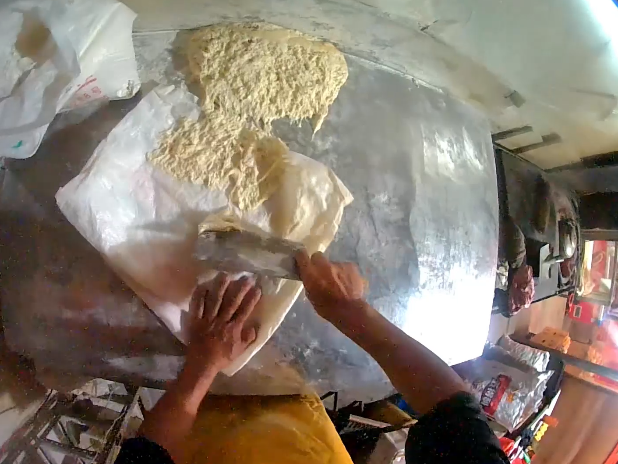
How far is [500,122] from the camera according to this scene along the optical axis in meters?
0.73

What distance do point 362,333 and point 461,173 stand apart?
0.54m

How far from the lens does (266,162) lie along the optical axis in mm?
481

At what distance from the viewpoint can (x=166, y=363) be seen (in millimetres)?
413

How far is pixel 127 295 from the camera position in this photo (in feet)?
1.32

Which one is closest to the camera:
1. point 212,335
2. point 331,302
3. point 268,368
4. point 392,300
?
point 331,302

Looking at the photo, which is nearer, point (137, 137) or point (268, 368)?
point (137, 137)

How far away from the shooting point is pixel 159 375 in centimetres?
40.9

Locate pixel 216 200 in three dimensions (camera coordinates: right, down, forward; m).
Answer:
(-0.163, -0.056, 0.455)

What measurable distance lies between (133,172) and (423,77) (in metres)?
0.73

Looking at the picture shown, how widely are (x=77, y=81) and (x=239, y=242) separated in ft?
1.41

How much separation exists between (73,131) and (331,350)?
142.2cm

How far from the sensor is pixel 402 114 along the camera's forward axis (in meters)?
0.59

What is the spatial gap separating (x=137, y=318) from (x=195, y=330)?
0.379 ft

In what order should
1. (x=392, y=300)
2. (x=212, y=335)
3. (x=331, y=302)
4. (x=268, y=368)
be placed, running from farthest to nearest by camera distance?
1. (x=392, y=300)
2. (x=268, y=368)
3. (x=212, y=335)
4. (x=331, y=302)

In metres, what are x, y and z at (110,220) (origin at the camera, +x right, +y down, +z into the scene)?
(-0.315, -0.022, 0.346)

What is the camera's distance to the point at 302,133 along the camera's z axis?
517 mm

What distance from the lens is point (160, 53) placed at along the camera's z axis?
0.42m

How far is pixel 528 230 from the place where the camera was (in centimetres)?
92.3

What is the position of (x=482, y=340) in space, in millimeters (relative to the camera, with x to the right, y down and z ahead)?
(562, 331, 669)

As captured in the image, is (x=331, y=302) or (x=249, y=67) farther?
(x=249, y=67)

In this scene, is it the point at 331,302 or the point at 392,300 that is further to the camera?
the point at 392,300

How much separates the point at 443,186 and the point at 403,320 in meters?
0.34
